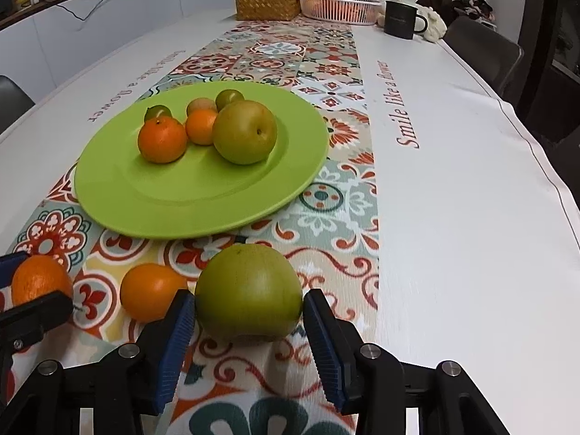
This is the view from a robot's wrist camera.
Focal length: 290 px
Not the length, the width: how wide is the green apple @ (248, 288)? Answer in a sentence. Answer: Width-wise, the green apple @ (248, 288) comes in at 45 mm.
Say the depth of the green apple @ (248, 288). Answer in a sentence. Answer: The green apple @ (248, 288) is at a depth of 110 mm.
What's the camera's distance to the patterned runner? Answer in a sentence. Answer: From the viewpoint of this photo, the patterned runner is 108 mm away.
